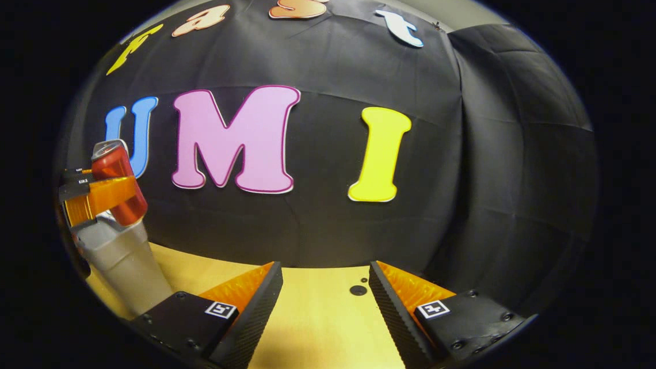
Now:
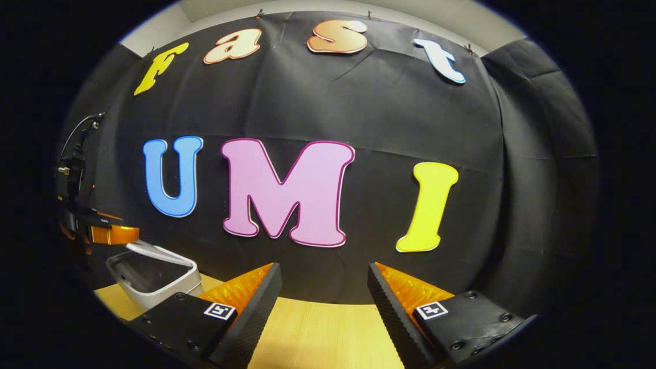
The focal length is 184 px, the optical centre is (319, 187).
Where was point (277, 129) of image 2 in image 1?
[227, 79]
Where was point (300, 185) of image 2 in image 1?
[245, 127]
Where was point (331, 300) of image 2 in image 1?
[288, 259]
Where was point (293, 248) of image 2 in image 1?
[241, 198]
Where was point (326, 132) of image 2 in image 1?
[274, 79]
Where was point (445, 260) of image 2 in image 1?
[404, 216]
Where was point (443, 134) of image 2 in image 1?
[395, 85]
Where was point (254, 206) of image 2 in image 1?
[200, 154]
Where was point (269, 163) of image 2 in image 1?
[216, 109]
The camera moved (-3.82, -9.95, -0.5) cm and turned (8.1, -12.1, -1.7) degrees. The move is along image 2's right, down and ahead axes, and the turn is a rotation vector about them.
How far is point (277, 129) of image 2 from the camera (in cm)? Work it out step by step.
Same point in image 1: (227, 79)
Lens distortion: too large to triangulate
Depth by eye ≈ 44.2 cm
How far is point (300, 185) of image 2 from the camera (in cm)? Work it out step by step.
Same point in image 1: (245, 127)
Lens distortion: too large to triangulate
Depth by eye ≈ 44.9 cm
